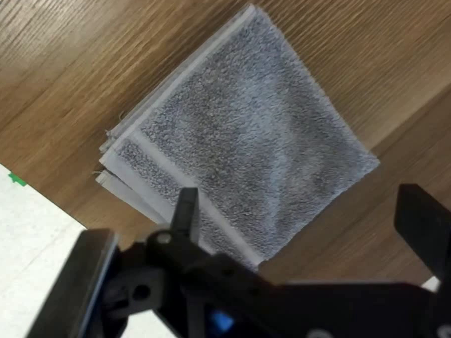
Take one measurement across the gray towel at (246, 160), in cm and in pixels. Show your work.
Real span ≈ 16.8 cm
Opposite edges: (171, 74), (303, 226)
Apparent span = √((303 − 171)² + (226 − 74)²) = 201 px
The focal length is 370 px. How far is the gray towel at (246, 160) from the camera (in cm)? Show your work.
Distance = focal length × real span ÷ apparent span = 370 × 16.8 ÷ 201 = 30.9 cm
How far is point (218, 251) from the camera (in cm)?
31.6
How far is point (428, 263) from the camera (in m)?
0.137
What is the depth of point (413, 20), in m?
0.295
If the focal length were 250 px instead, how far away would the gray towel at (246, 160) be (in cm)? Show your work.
Distance = focal length × real span ÷ apparent span = 250 × 16.8 ÷ 201 = 20.9 cm
